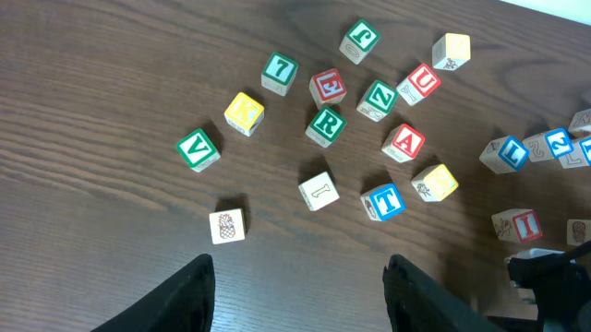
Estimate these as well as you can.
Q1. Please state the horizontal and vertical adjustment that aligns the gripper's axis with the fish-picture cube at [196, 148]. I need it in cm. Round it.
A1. Left: 10 centimeters / down: 4 centimeters

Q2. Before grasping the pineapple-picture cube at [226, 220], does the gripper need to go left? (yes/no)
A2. Yes

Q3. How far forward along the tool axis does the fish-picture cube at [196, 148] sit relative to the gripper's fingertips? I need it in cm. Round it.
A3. 20 centimeters

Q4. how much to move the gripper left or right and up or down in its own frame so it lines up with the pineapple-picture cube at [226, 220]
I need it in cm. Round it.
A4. Left: 7 centimeters / down: 10 centimeters

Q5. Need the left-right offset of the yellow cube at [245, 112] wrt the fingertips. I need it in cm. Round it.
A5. Left: 5 centimeters

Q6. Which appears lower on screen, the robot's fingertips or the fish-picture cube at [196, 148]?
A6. The robot's fingertips

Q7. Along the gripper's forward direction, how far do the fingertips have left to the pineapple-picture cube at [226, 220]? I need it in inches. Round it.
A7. 6 inches

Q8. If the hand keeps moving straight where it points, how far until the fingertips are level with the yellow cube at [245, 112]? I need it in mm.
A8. 226 millimeters

